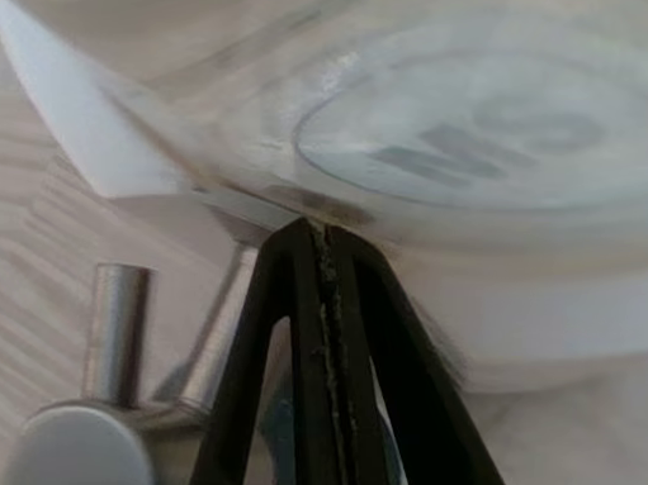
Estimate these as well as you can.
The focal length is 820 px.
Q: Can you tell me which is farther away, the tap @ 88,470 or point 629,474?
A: point 629,474
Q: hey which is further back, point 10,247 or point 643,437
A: point 10,247
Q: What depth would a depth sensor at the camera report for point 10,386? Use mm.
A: 386
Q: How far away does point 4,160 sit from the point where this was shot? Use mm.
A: 407
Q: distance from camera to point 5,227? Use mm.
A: 401
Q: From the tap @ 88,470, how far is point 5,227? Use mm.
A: 298
